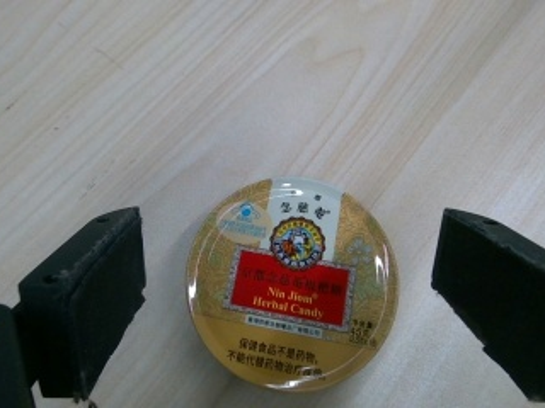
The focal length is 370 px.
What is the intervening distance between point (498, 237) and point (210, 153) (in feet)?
0.370

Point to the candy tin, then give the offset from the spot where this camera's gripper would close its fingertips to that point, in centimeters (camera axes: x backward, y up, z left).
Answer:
(292, 283), offset (-0.8, -1.9, -0.1)

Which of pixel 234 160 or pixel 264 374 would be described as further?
pixel 234 160

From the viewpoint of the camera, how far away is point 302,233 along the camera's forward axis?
126mm

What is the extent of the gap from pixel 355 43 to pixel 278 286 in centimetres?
12.3

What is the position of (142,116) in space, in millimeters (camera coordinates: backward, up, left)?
(-164, 40, 59)

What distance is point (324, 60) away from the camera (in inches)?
6.81

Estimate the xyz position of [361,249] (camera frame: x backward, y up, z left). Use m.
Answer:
(-0.125, -0.015, -0.030)

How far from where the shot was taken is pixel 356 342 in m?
0.116

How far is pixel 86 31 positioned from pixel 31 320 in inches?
6.45

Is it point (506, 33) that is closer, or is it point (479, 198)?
point (479, 198)

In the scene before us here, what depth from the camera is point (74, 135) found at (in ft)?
0.526

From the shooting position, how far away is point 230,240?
0.124 meters

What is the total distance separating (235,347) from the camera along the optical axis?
4.53 inches

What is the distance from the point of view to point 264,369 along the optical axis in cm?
11.4

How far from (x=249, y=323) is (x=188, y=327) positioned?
0.112 feet

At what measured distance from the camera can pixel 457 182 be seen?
157 millimetres
